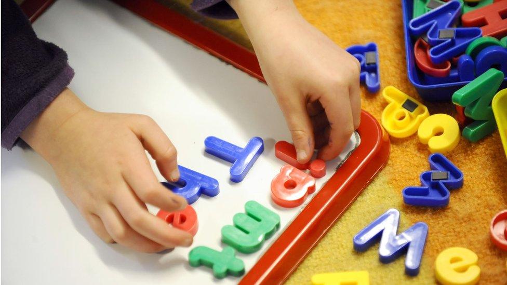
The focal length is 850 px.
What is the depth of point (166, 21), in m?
0.624
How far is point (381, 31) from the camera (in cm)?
61.4
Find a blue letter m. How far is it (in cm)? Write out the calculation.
Position in the image: (394, 241)
Edges: (361, 229), (423, 249)
Span in pixels = sqrt((423 - 361)^2 + (249 - 229)^2) = 65 px
Physical span ≈ 3.8 cm
Depth = focal length * physical span / span in pixels = 850 * 3.8 / 65 = 49.7 cm
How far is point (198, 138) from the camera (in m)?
0.555
